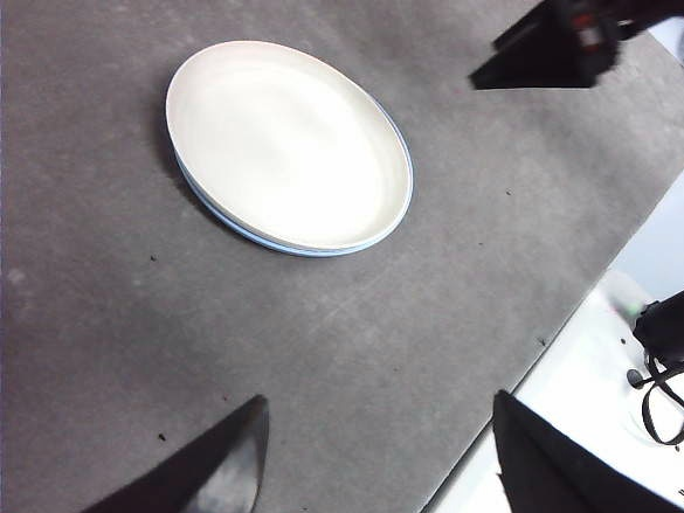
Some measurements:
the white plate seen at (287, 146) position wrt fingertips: Left 83 mm; up 20 mm; forward 363 mm
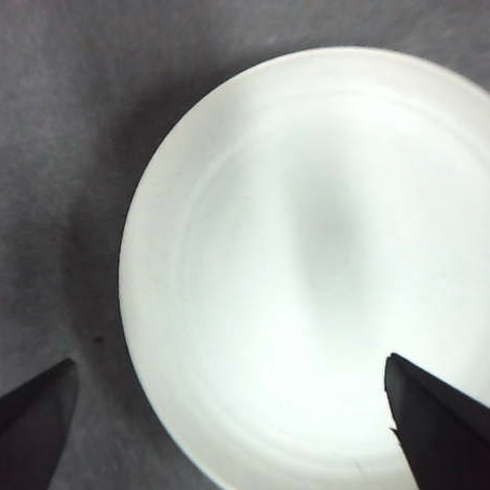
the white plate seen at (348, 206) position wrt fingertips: Right 54 mm; up 12 mm; forward 118 mm
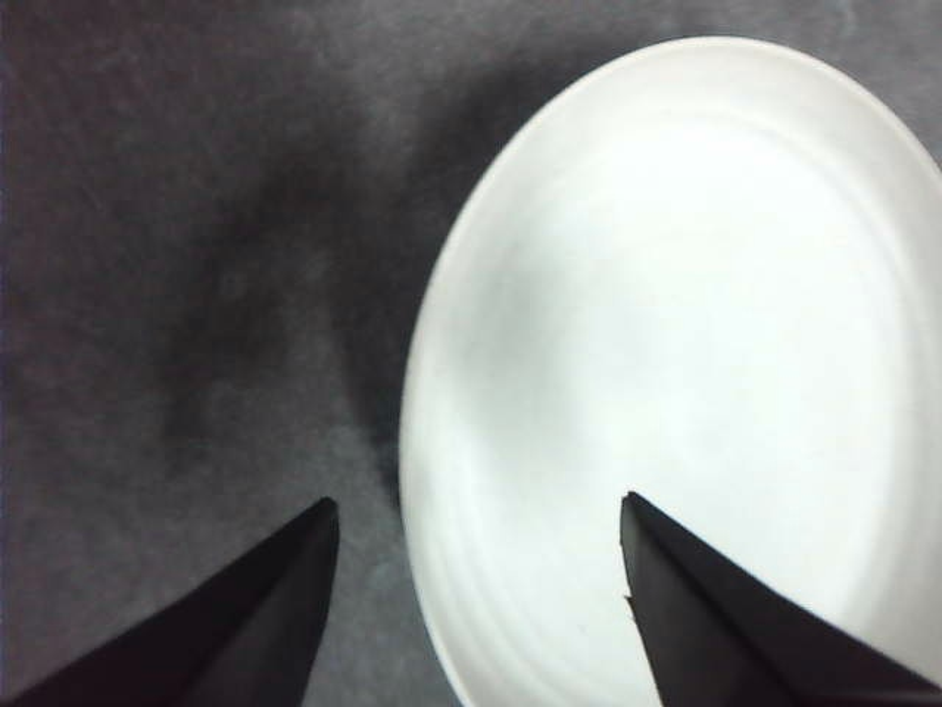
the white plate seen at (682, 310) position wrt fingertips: Right 59 mm; up 13 mm; forward 87 mm
